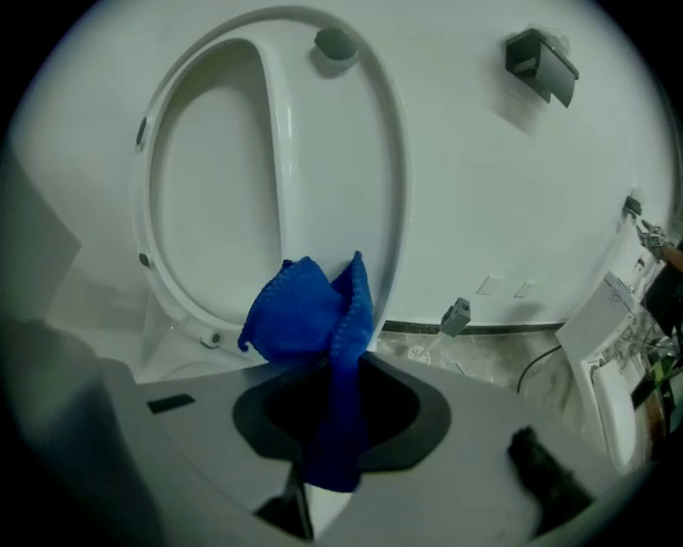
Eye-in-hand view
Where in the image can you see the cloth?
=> (311,321)
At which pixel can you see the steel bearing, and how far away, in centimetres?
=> I can't see the steel bearing here.
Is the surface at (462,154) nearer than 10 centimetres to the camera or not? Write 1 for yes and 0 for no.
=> 0
